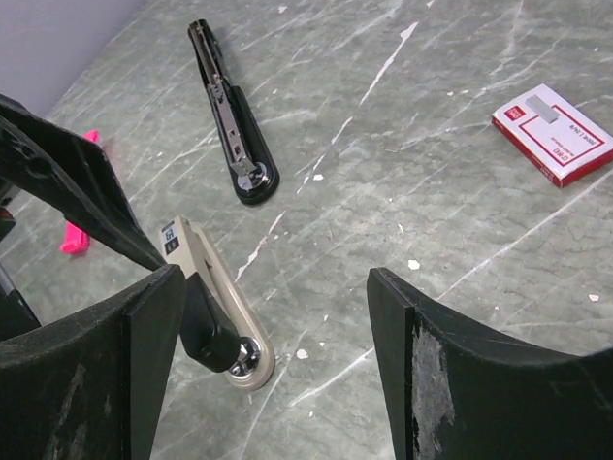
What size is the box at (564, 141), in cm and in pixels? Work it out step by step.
Actual span: about 7.0 cm
Edge pixels: (519, 96), (593, 170)
Span in pixels = sqrt((593 - 519)^2 + (170 - 96)^2) = 105 px
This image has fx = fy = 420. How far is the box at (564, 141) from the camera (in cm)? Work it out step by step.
Distance from the camera = focal length * actual span / span in pixels = 420 * 7.0 / 105 = 28.0 cm
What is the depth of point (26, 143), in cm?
15.8
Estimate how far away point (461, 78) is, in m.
0.330
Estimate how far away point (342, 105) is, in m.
0.373
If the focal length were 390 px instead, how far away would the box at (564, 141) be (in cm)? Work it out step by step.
Distance from the camera = focal length * actual span / span in pixels = 390 * 7.0 / 105 = 26.0 cm
